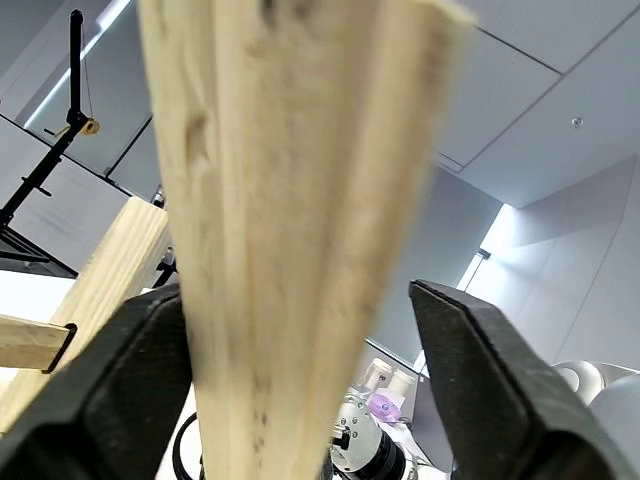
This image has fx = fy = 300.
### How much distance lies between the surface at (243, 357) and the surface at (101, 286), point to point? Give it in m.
Estimated: 0.196 metres.

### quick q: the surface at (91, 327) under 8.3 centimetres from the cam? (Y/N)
N

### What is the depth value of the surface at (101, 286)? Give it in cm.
Around 21.2 centimetres.

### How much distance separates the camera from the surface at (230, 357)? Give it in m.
It's about 0.070 metres away.

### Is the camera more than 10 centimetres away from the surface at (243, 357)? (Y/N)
N

